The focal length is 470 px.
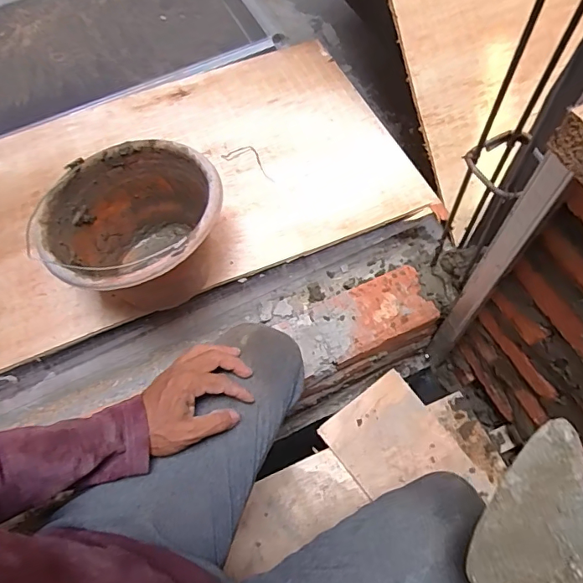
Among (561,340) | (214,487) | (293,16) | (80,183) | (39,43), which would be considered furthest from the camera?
(293,16)

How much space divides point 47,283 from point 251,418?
0.460 m

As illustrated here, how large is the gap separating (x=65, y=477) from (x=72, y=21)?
1.026 meters

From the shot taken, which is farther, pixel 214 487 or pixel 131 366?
pixel 131 366

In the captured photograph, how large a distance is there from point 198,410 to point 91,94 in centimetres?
80.6

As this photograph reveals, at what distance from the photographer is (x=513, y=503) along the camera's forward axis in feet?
1.287

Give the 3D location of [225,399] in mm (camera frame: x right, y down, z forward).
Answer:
(-74, 121, 529)

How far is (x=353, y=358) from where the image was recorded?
0.728 metres

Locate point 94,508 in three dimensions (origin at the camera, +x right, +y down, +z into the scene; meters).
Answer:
(-0.196, 0.216, 0.469)

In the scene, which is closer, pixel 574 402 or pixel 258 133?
pixel 574 402

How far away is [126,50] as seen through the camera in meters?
1.006

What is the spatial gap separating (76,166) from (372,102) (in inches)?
26.81

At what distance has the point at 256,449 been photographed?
1.772ft

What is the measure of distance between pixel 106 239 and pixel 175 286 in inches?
5.25

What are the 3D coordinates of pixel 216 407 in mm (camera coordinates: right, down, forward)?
(-83, 128, 520)

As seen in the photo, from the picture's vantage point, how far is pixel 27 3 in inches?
41.34

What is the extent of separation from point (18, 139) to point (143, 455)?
0.720 m

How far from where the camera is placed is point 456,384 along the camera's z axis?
878 mm

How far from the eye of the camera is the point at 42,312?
758 millimetres

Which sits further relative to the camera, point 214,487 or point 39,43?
point 39,43

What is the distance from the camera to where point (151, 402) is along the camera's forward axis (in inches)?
18.88

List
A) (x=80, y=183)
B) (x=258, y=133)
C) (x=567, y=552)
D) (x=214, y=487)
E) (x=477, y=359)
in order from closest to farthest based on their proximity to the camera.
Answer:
(x=567, y=552), (x=214, y=487), (x=80, y=183), (x=477, y=359), (x=258, y=133)

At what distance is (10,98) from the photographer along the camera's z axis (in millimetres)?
982
